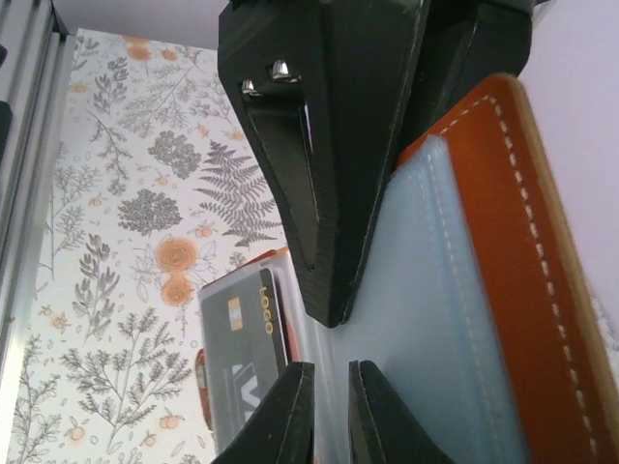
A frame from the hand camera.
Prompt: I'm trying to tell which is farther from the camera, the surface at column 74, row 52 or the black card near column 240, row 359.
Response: The surface at column 74, row 52.

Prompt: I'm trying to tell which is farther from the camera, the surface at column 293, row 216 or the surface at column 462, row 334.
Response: The surface at column 293, row 216.

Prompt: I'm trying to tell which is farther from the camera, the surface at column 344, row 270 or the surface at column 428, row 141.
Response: The surface at column 344, row 270.

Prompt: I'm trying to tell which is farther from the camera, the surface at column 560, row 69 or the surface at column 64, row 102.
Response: The surface at column 560, row 69.

